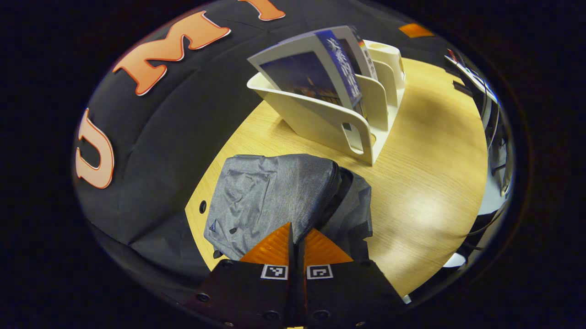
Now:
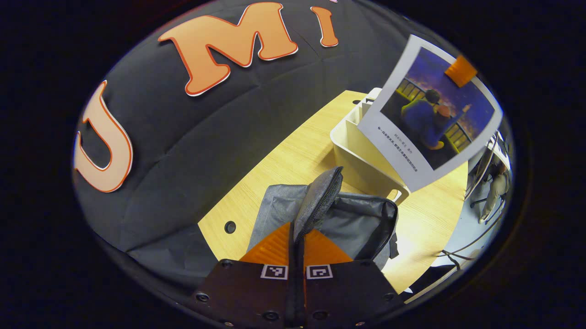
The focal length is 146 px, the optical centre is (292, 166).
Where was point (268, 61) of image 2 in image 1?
[201, 49]
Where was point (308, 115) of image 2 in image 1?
hidden
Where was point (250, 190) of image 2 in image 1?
[219, 167]
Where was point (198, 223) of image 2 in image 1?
[185, 208]
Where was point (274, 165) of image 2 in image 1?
[238, 138]
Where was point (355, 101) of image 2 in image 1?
hidden
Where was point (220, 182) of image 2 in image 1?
[190, 163]
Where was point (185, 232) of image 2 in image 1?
[176, 219]
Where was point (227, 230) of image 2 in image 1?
[201, 210]
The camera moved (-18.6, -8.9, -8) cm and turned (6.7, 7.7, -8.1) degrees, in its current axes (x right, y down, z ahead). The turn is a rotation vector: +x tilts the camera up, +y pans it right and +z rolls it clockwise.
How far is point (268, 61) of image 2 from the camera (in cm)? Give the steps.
Match in image 1: (201, 49)
Lens distortion: too large to triangulate
Depth by eye ≈ 32.7 cm
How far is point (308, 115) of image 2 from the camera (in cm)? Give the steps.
Match in image 1: hidden, so can't triangulate
Depth by eye ≈ 65.1 cm
